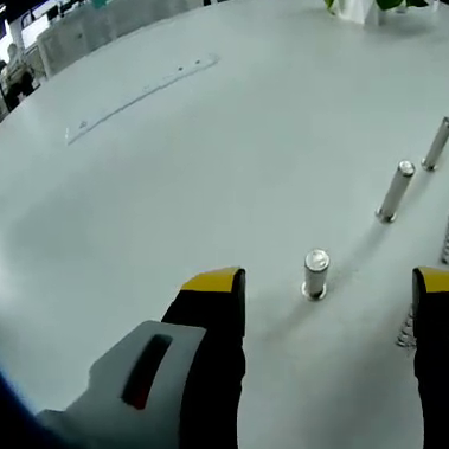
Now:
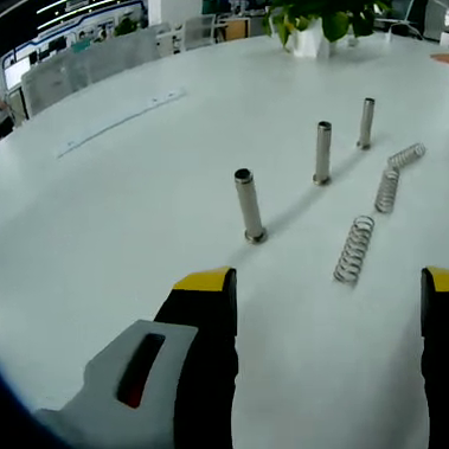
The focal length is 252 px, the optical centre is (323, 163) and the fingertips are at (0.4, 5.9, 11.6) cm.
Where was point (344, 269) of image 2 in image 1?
[405, 334]
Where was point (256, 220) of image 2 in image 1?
[316, 276]
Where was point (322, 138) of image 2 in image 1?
[399, 180]
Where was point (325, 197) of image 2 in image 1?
[388, 238]
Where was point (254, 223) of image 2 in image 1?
[313, 278]
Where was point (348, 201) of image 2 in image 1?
[412, 246]
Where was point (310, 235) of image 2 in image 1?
[373, 291]
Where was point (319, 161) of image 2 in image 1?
[388, 200]
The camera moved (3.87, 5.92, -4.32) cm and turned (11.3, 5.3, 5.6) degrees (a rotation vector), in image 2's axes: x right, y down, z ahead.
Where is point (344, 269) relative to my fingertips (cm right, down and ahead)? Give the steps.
Match in image 1: (405, 334)
Lens distortion: too large to triangulate
Estimated depth: about 15.5 cm
Right of the camera: about 1.4 cm
Down from the camera: about 7.0 cm
Offset = (right, down, depth) - fingertips = (1.4, 7.0, 15.5) - (0.4, 5.9, 11.6) = (1.0, 1.1, 3.9) cm
Would closing now pinch that exact spot? no
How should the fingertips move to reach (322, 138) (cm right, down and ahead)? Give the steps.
Match in image 1: (399, 180)
Lens distortion: small
Corrected for the turn = (399, 180) rotated by (-11.3, -5.3, -5.6) degrees = (380, 224)
Parallax in y = 224 - 138 = 86 px
Pixels from centre = 224 - 163 = 61 px
Depth = (focal length * move down - pixels from centre * move ahead) / parallax = (252 * 5.92 - 61 * (-4.32)) / 86 = (1491.84 - (-263.52)) / 86 = 1755.36 / 86 = 20.4 cm
Right of the camera = (x - centre x) * depth / focal length = (322 - 323) * 20.4 / 252 = -0.1 cm
Down from the camera = (y - centre y) * depth / focal length = (138 - 163) * 20.4 / 252 = -2.0 cm
Offset = (right, down, depth) - fingertips = (-0.1, -2.0, 20.4) - (0.4, 5.9, 11.6) = (-0.5, -7.9, 8.8) cm
Would closing now pinch that exact spot? no
